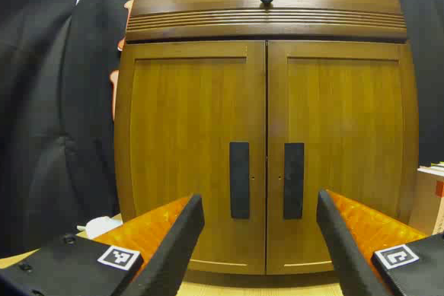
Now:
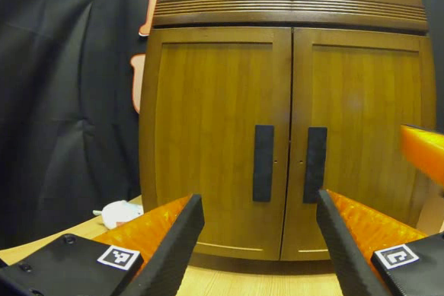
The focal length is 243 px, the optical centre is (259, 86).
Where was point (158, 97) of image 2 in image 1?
[131, 115]
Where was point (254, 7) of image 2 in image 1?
[229, 21]
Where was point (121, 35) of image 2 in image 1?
[101, 49]
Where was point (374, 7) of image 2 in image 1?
[351, 17]
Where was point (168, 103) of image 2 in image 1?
[142, 120]
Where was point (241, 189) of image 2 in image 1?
[220, 206]
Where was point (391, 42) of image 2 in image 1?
[368, 51]
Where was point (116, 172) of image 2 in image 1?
[100, 188]
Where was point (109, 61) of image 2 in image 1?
[89, 76]
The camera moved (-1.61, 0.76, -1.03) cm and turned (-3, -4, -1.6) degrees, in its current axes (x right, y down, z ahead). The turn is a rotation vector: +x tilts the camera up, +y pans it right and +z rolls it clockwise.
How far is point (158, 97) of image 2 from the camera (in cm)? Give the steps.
Same point in image 1: (131, 115)
Lens distortion: too large to triangulate
Depth: about 43.5 cm
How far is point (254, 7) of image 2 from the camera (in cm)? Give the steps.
Same point in image 1: (229, 21)
Lens distortion: too large to triangulate
Depth: about 44.6 cm
